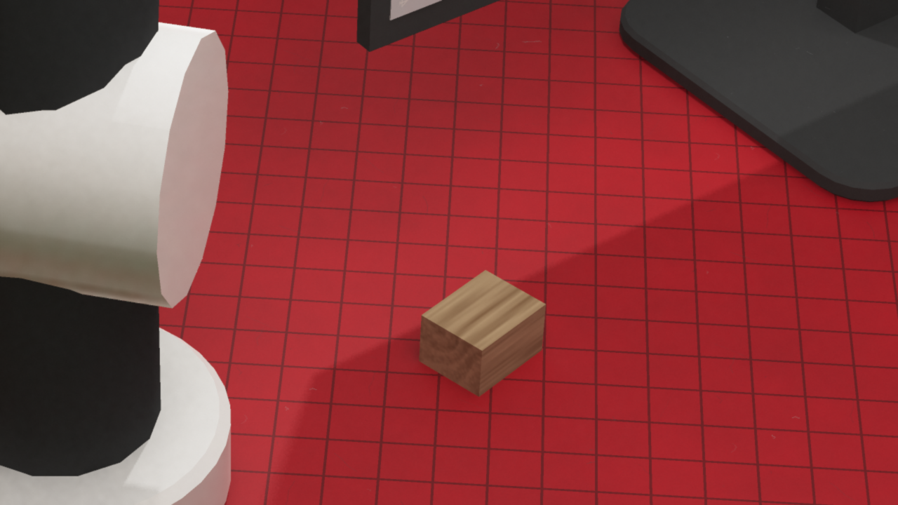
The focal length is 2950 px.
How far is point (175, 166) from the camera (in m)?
0.944
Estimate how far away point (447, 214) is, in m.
1.206
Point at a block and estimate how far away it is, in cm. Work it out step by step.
Pixel: (482, 332)
Edges: (433, 368), (530, 296)
Apparent size = √((530 − 433)² + (368 − 296)²) = 121 px
Physical size ≈ 4.7 cm
Distance from the camera = focal length × physical size ÷ apparent size = 2950 × 4.7 ÷ 121 = 114.6 cm
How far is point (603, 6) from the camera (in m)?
1.331
